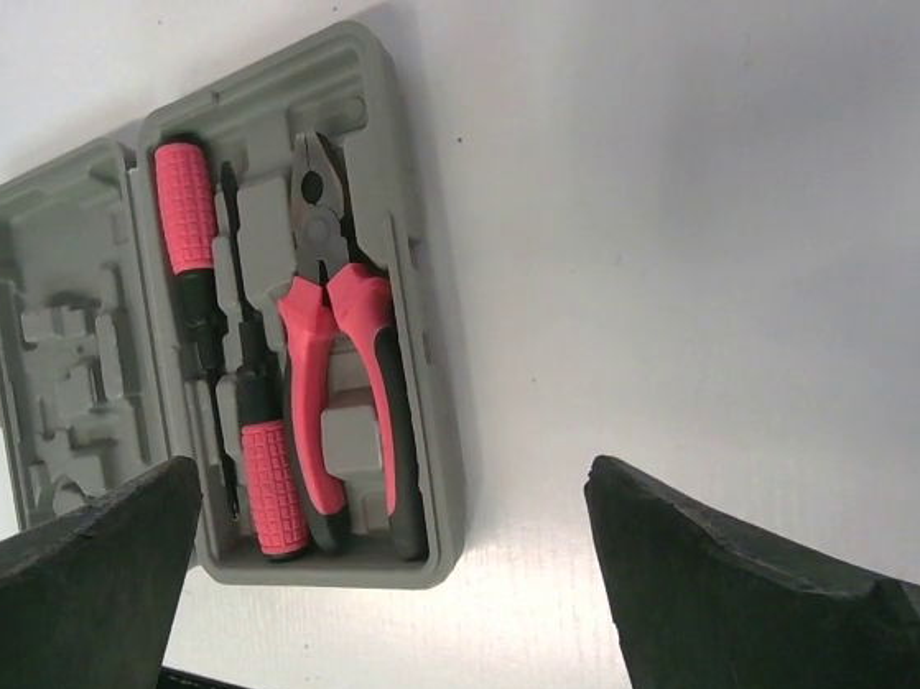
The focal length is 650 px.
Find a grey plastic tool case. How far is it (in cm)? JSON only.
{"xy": [92, 402], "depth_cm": 31.3}
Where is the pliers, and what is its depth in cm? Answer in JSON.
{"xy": [338, 295], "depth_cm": 23.3}
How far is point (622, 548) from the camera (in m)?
0.126
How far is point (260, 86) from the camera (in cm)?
24.9
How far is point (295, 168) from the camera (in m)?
0.242
